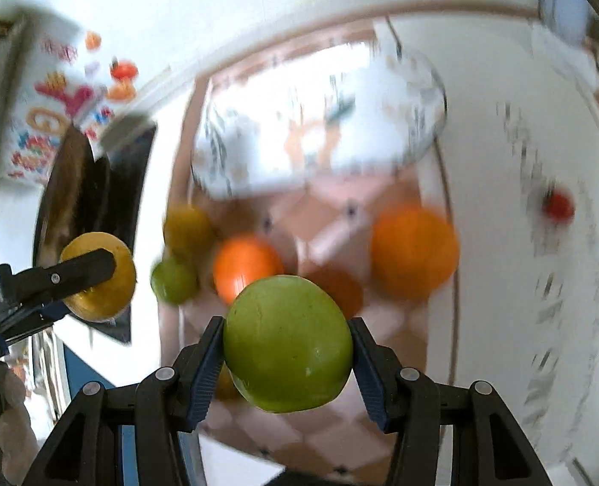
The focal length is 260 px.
The camera depth at the dark orange @ <341, 291> is 16.5 cm.
From the lemon @ <123, 282> to the point at <264, 334> it is 9.8 cm.
In this image, the depth of the dark pan @ <70, 195> is roughly 27.8 cm.
Taking depth into account, the point at <302, 332> and the green apple @ <288, 342> are 0.6 cm apart.
